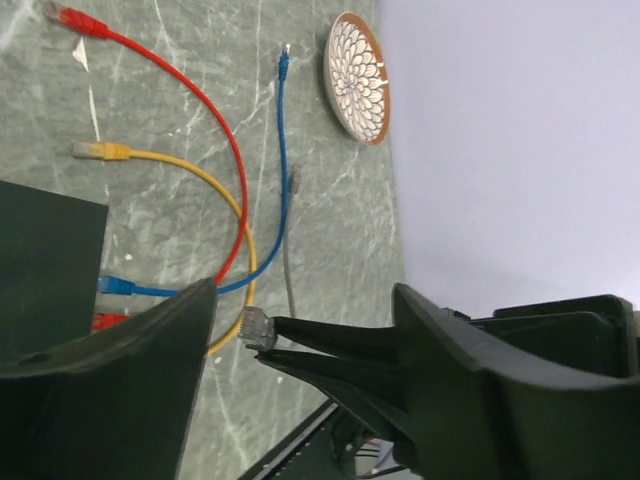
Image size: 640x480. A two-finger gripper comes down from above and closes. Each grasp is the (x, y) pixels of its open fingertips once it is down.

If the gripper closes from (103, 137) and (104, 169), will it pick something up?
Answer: Yes

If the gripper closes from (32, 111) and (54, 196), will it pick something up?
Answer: No

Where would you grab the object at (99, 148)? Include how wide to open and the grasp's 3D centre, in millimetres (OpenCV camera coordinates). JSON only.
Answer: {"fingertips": [[106, 131], [111, 174]], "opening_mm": 35, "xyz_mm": [-169, -72, 312]}

